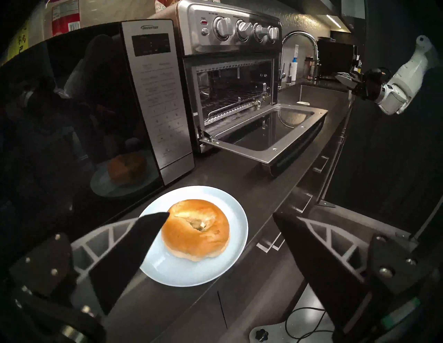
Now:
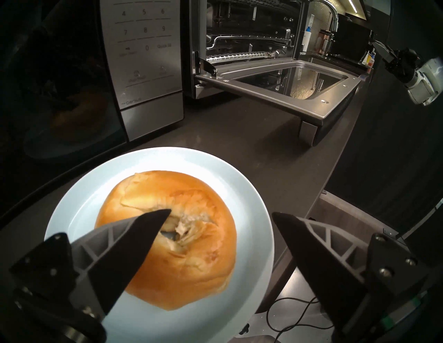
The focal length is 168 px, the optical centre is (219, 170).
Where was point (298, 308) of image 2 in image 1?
[314, 318]
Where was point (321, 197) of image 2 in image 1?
[331, 211]
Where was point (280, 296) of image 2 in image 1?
[296, 307]
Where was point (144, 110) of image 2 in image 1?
[173, 166]
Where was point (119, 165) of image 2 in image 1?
[162, 199]
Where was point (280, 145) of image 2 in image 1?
[257, 176]
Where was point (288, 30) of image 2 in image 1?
[264, 84]
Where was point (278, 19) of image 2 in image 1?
[256, 77]
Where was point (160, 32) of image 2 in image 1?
[177, 125]
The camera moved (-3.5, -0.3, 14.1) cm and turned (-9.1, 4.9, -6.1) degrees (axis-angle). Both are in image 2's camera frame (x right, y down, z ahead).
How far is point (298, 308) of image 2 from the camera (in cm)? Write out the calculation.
In image 1: (314, 318)
Lens distortion: too large to triangulate
Estimated depth ≈ 68.0 cm
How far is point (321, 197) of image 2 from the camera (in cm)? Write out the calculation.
In image 1: (331, 211)
Lens distortion: too large to triangulate
Estimated depth ≈ 126.3 cm
